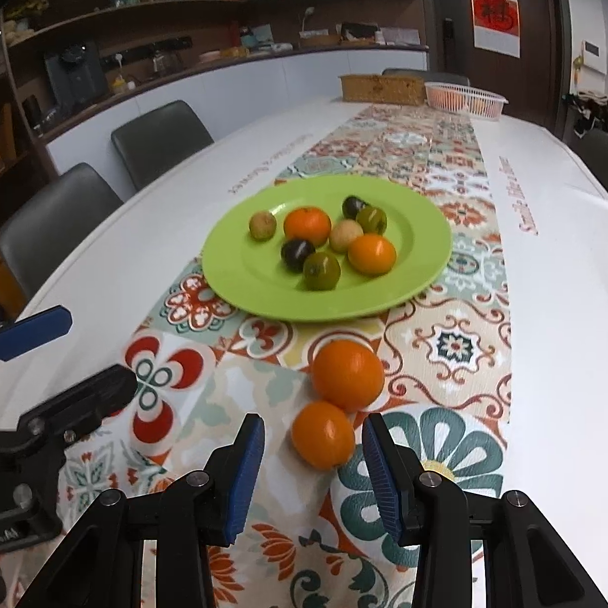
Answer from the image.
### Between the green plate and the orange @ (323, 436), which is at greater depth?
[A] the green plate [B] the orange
A

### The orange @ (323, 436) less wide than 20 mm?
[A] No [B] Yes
A

